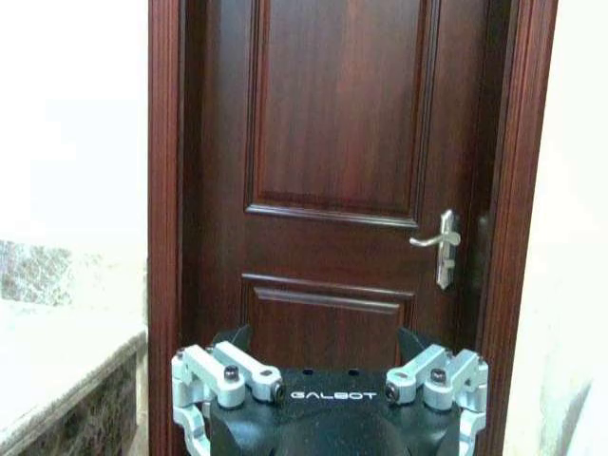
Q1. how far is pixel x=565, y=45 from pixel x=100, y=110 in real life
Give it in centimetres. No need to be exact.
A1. Roughly 95 cm.

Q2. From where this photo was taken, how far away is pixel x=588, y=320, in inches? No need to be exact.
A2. Somewhere near 24 in.

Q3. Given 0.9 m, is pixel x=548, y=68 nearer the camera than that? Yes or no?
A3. Yes

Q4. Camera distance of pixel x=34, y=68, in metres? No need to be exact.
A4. 0.67 m.

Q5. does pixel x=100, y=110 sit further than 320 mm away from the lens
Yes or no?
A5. Yes

